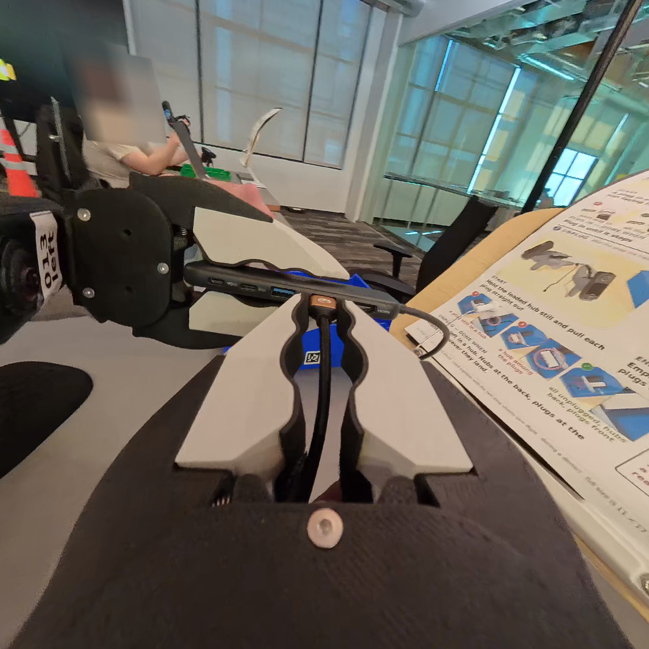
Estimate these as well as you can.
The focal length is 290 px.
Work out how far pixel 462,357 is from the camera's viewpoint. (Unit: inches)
10.6 in.
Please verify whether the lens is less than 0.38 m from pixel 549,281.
Yes.
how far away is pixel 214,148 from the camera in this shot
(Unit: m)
4.313 m.
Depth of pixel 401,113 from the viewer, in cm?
466.6 cm.
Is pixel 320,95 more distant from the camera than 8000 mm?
No.
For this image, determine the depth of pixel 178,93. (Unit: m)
3.923 m.
